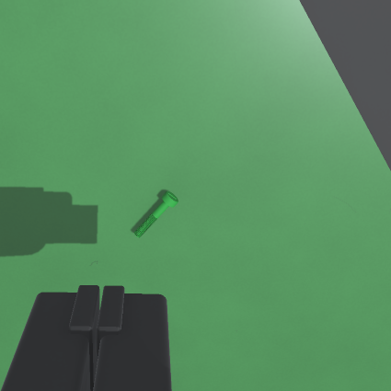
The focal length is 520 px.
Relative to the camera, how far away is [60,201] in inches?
7.21

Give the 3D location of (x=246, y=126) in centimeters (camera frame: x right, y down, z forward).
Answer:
(1.7, -2.3, 17.5)

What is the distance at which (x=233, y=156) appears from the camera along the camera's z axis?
18.0cm

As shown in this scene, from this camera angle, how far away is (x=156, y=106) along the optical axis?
6.69 inches

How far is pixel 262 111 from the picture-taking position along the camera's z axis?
173mm

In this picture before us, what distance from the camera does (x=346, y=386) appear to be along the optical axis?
0.230 meters

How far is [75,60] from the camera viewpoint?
162mm

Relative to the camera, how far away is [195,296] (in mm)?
205

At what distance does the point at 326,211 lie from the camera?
0.192 meters

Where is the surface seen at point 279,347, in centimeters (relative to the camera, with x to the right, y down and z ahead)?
(3.4, 6.2, 21.9)

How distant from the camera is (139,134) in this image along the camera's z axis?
174mm

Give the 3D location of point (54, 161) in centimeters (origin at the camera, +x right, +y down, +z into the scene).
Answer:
(-4.8, -1.2, 17.6)
